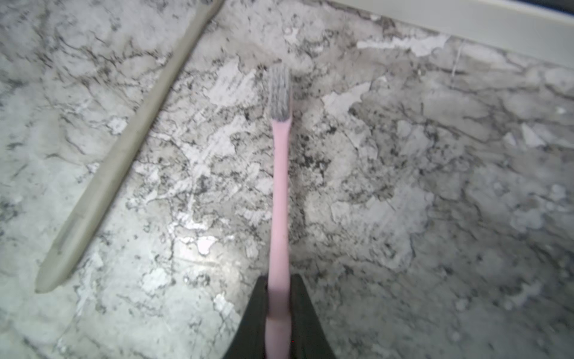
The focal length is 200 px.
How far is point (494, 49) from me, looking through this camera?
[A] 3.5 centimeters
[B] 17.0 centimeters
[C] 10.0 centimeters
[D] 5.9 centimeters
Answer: C
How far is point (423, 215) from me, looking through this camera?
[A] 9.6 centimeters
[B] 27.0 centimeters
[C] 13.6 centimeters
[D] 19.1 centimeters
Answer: A
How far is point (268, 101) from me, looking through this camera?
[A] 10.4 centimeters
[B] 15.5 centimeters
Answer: A
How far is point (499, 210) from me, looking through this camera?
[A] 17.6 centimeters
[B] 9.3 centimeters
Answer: B
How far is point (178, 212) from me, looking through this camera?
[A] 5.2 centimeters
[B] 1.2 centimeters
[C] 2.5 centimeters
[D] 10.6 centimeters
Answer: D
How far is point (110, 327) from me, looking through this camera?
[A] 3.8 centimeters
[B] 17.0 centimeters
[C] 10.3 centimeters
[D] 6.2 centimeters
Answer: C
